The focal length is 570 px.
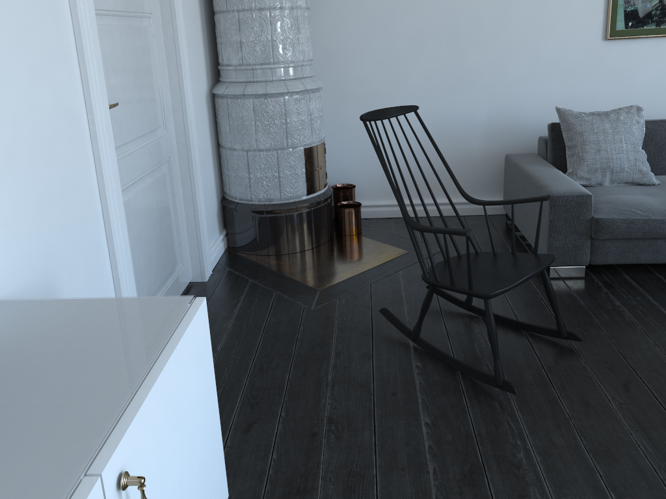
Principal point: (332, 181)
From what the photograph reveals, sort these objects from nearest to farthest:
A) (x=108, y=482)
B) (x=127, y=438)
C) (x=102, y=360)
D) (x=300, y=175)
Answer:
1. (x=108, y=482)
2. (x=127, y=438)
3. (x=300, y=175)
4. (x=102, y=360)

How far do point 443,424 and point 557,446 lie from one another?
0.38 m

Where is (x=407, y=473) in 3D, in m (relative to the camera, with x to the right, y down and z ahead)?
(0.24, 0.93, 1.81)

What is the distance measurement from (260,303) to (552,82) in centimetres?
250

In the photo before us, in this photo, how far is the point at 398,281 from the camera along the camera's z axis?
10.4 ft

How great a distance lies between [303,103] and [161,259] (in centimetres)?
129

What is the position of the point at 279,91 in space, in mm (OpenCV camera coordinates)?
(-315, -535, 3399)

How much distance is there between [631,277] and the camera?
310cm

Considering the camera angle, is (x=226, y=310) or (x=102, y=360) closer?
(x=226, y=310)

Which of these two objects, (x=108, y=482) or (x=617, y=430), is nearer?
(x=108, y=482)

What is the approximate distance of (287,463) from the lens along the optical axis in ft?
6.16

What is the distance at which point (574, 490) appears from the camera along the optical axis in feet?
5.63

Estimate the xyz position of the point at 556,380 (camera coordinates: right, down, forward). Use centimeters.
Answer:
(87, 78, 224)

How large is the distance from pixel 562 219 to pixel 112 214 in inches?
87.2

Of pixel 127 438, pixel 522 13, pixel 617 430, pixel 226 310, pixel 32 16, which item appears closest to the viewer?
pixel 127 438

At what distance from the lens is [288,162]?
139 inches

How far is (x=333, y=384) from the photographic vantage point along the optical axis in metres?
2.28

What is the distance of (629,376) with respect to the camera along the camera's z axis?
2243mm

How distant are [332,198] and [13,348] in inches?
290

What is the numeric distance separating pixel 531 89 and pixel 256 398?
2.85 metres

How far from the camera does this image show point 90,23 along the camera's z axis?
6.56 ft

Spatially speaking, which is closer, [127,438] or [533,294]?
[127,438]

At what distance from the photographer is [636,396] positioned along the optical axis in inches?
83.6
